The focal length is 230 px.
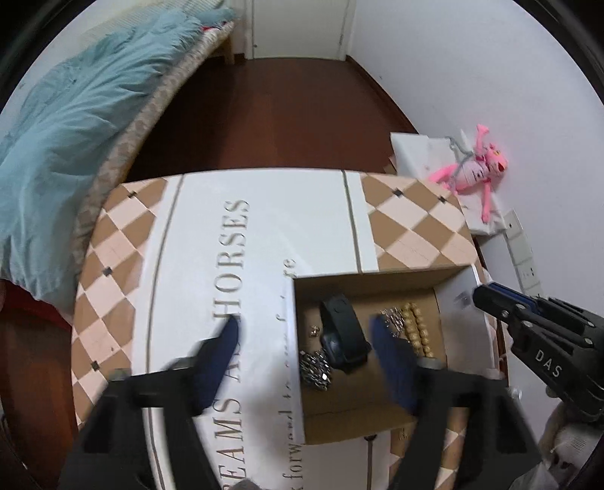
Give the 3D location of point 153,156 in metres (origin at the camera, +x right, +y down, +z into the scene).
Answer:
(-0.725, -0.480, 0.869)

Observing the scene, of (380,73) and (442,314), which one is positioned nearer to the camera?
(442,314)

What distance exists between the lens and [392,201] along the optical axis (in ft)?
0.95

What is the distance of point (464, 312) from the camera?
0.19 m

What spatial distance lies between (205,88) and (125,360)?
1693 mm

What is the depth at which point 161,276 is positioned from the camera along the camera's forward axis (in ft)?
0.72

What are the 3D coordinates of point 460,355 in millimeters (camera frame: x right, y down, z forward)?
(164, 104, 185)

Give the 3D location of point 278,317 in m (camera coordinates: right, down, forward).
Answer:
(-0.025, 0.059, 0.217)

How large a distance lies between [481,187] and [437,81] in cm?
57.8

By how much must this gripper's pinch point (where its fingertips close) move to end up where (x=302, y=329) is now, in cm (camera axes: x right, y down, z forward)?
(-0.1, 3.5, 8.1)

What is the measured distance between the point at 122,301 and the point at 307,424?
0.23 m

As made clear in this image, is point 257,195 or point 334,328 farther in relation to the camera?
point 257,195

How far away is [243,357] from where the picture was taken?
0.20 m

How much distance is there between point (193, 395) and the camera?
6.4cm

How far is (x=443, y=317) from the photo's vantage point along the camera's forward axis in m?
0.22

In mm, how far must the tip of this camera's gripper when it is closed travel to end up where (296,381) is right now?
45

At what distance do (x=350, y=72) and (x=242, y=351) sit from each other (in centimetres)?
211.6

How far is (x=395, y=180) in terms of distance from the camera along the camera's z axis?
0.31 metres

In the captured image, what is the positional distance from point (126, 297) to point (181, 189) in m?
0.16

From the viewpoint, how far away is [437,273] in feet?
0.62

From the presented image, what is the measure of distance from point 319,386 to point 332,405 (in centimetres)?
2.4

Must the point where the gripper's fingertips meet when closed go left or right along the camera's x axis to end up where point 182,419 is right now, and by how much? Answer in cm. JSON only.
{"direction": "left", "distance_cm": 3.5}

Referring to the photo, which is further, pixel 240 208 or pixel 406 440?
pixel 240 208

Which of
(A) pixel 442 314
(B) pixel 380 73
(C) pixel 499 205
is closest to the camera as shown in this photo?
(A) pixel 442 314

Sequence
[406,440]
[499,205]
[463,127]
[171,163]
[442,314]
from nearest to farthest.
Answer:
[406,440] → [442,314] → [499,205] → [463,127] → [171,163]

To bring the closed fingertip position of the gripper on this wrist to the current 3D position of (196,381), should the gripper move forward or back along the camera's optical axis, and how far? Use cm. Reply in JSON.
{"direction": "back", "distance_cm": 6.3}

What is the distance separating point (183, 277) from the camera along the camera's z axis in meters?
0.22
